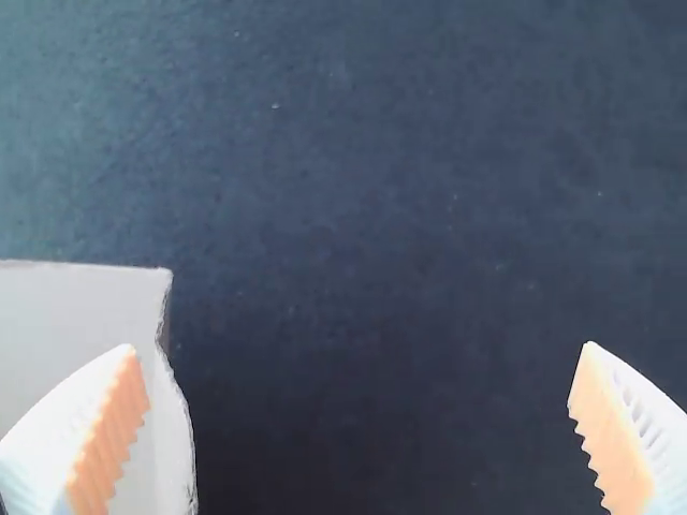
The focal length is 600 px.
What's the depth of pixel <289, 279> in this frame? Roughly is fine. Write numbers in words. Thirty-one centimetres
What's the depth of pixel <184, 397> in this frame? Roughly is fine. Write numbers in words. Thirty centimetres
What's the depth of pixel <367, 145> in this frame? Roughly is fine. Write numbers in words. Thirty-two centimetres
